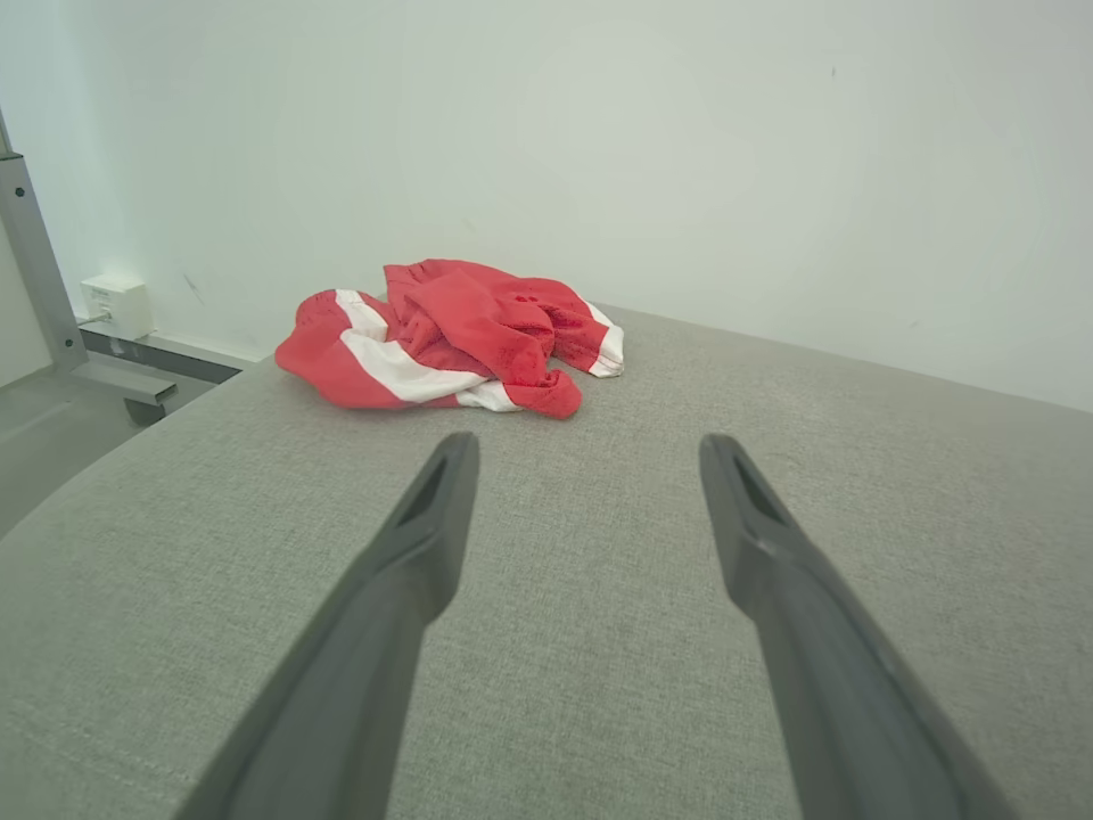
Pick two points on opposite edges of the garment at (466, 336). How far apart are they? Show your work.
Real size ≈ 21.8 cm
Opposite edges: (295, 328), (621, 344)
Size in the image = √((621 − 295)² + (344 − 328)²) = 326 px
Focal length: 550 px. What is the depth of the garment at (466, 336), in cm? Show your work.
Depth = focal length × real size / size in the image = 550 × 21.8 / 326 = 36.8 cm
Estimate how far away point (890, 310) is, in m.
0.650
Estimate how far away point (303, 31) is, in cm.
64.0
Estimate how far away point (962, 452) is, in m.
0.353
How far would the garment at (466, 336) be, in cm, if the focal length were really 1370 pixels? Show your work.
Depth = focal length × real size / size in the image = 1370 × 21.8 / 326 = 91.6 cm
